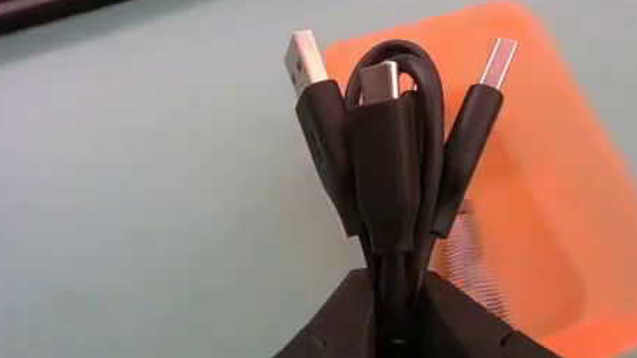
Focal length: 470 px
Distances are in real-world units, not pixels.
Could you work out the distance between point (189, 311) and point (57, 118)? around 0.139 m
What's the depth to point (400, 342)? around 0.088 m
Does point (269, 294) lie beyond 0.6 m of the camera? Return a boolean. false
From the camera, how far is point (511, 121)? around 0.307 m
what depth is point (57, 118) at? around 0.284 m
